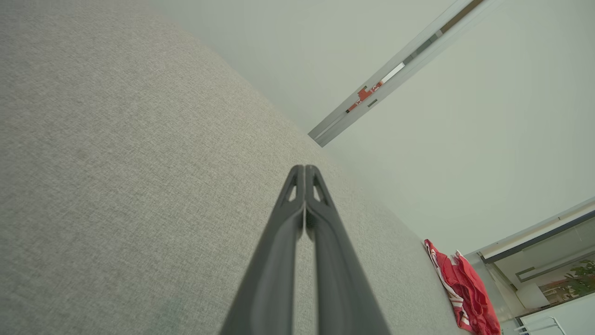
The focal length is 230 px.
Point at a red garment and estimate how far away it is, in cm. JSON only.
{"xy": [459, 277], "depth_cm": 52.9}
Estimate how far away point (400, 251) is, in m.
0.456
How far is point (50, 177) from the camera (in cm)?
14.5
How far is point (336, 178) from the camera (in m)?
0.448
